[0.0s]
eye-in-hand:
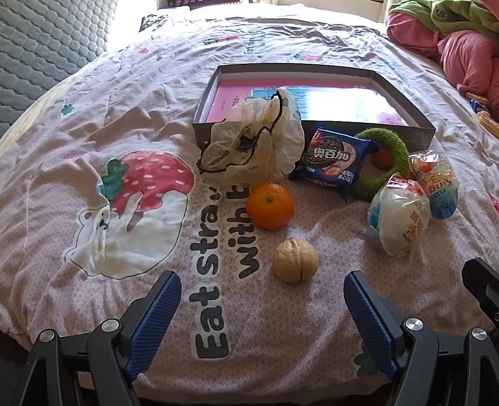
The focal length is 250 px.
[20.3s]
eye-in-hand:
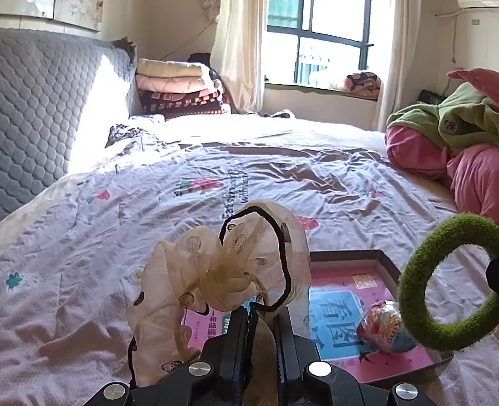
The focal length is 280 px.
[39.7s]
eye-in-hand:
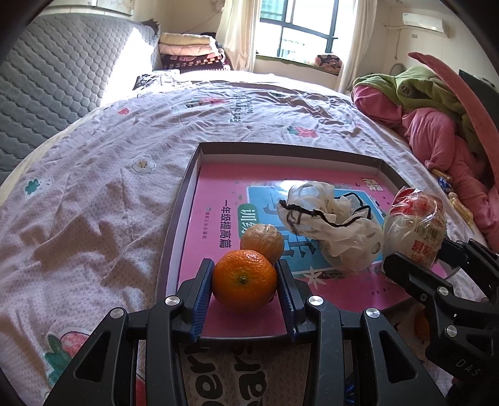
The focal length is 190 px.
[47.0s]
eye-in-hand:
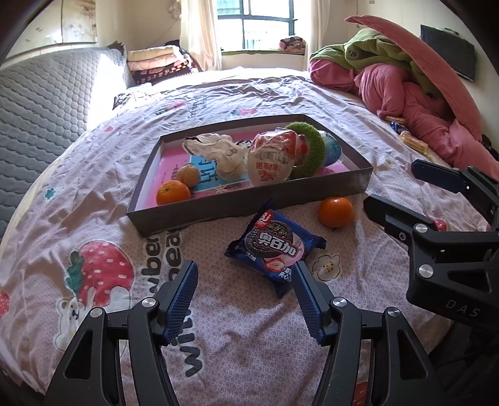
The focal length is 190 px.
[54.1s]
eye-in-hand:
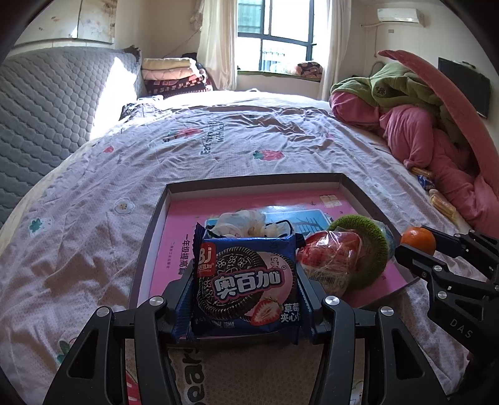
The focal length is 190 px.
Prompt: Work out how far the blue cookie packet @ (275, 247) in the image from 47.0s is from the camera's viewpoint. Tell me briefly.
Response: The blue cookie packet @ (275, 247) in the image from 47.0s sits about 0.159 m away.

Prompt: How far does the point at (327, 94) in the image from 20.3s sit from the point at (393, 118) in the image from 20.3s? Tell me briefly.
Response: Estimated: 1.846 m.

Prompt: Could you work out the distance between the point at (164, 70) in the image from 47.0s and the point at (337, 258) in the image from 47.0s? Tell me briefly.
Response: Roughly 1.994 m.

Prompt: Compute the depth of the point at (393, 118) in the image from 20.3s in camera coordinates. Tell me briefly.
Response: Depth: 1.088 m.

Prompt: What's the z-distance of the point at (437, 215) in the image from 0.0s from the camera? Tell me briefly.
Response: Roughly 0.186 m from the viewpoint.

